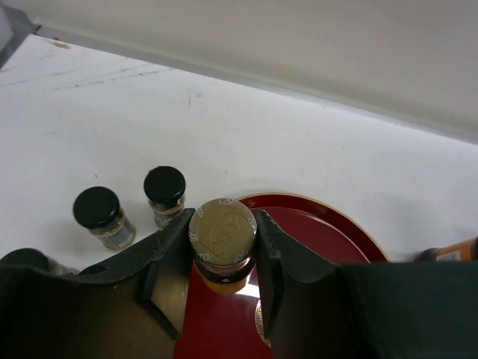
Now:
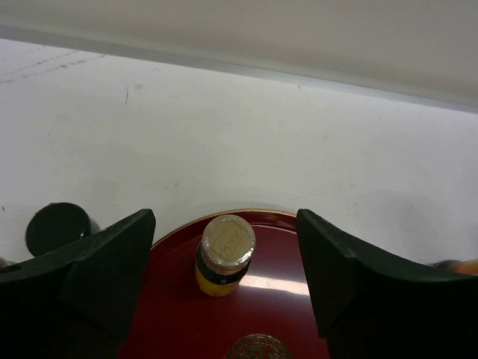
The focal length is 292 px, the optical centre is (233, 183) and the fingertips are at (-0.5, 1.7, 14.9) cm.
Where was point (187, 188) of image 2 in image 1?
[234, 175]
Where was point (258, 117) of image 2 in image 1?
[290, 128]
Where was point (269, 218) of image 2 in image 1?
[298, 203]
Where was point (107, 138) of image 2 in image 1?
[174, 132]
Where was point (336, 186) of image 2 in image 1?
[349, 185]
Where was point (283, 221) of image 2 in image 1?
[308, 206]
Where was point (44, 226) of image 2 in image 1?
[157, 180]
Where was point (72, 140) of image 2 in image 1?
[148, 131]
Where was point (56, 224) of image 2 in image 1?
[165, 180]
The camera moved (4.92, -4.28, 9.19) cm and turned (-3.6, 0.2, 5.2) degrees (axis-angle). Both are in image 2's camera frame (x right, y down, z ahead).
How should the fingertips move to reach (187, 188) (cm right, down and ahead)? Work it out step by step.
In image 1: (234, 175)
Lens distortion: small
With the camera's turn undone = (234, 175) rotated by (3.6, -0.2, -5.2) degrees = (231, 157)
Shift in x = 231 − 187 = 44 px
Pixels from centre = 231 − 233 = -2 px
Depth = (focal length × move right − pixels from centre × move ahead) ÷ shift = (292 × 4.92 − (-2) × 9.19) ÷ 44 = (1436.64 − (-18.38)) ÷ 44 = 1455.02 ÷ 44 = 33.1 cm
Right of the camera = (x − centre x) × depth ÷ focal length = (187 − 233) × 33.1 ÷ 292 = -5.2 cm
Down from the camera = (y − centre y) × depth ÷ focal length = (188 − 183) × 33.1 ÷ 292 = 0.6 cm
From the fingertips = (right, down, depth) − fingertips = (-5.2, 0.6, 33.1) − (-0.5, 1.7, 14.9) = (-4.7, -1.1, 18.2) cm
Between the fingers? no
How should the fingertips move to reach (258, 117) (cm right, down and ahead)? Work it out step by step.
In image 1: (290, 128)
Lens distortion: small
With the camera's turn undone = (290, 128) rotated by (3.6, -0.2, -5.2) degrees = (284, 104)
Shift in x = 284 − 258 = 26 px
Pixels from centre = 284 − 233 = 51 px
Depth = (focal length × move right − pixels from centre × move ahead) ÷ shift = (292 × 4.92 − 51 × 9.19) ÷ 26 = (1436.64 − 468.69) ÷ 26 = 967.95 ÷ 26 = 37.2 cm
Right of the camera = (x − centre x) × depth ÷ focal length = (258 − 233) × 37.2 ÷ 292 = 3.2 cm
Down from the camera = (y − centre y) × depth ÷ focal length = (117 − 183) × 37.2 ÷ 292 = -8.4 cm
From the fingertips = (right, down, depth) − fingertips = (3.2, -8.4, 37.2) − (-0.5, 1.7, 14.9) = (3.7, -10.1, 22.3) cm
Between the fingers? no
